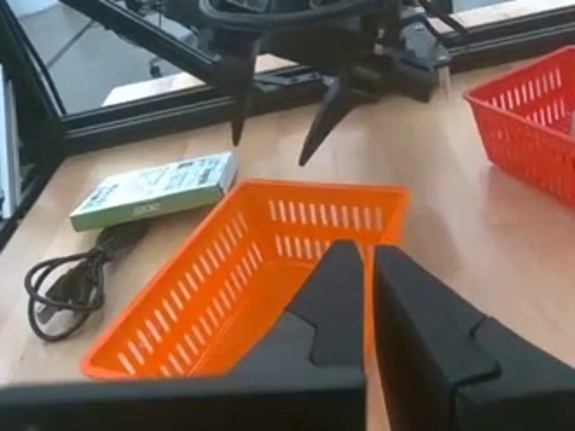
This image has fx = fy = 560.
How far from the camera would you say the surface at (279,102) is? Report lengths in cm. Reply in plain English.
Looks like 58.1 centimetres.

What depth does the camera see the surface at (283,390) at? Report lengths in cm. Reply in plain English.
Its depth is about 3.6 centimetres.

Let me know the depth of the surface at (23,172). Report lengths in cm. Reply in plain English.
Somewhere near 57.7 centimetres.

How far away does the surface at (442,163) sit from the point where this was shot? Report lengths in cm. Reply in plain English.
Depth: 42.9 centimetres.

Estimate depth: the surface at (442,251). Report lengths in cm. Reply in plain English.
Maybe 34.6 centimetres.

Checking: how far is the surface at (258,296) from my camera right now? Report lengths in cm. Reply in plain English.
Roughly 34.9 centimetres from the viewpoint.

